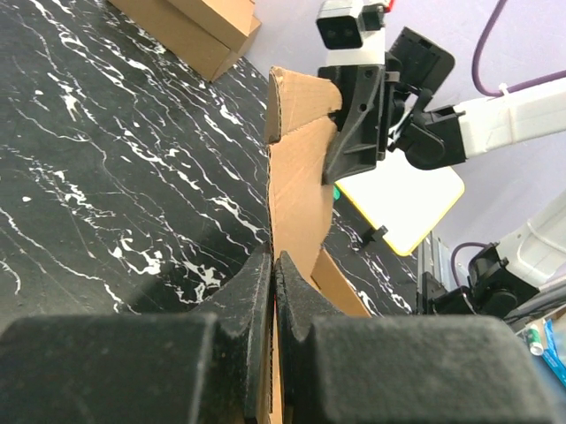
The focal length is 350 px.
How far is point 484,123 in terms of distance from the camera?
15.17 inches

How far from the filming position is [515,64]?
61.5cm

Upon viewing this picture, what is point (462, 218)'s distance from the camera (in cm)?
76.6

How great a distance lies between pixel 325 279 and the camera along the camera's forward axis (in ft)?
1.236

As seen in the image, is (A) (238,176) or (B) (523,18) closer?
(A) (238,176)

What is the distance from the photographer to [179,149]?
0.398m

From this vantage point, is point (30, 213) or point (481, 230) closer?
point (30, 213)

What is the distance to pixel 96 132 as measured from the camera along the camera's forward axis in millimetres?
333

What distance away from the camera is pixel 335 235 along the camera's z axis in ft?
1.675

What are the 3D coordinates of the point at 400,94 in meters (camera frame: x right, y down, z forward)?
(0.146, -0.142, 0.409)

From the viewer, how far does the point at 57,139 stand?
29.9cm

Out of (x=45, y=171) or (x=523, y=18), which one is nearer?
(x=45, y=171)

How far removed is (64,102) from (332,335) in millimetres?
381

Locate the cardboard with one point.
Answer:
(296, 194)

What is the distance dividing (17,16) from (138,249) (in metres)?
0.292

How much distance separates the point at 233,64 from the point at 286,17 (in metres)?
0.167

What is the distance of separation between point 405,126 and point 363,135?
3.67 inches

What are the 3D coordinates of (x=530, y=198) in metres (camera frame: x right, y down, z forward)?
(0.521, -0.033, 0.703)
